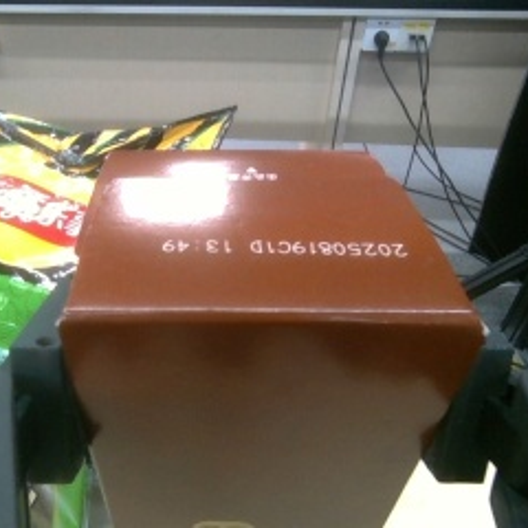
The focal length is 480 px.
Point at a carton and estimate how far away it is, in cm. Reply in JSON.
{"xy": [258, 320], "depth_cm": 6.4}
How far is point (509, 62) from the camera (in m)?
1.263
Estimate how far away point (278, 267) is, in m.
0.071
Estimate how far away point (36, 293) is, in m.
0.183
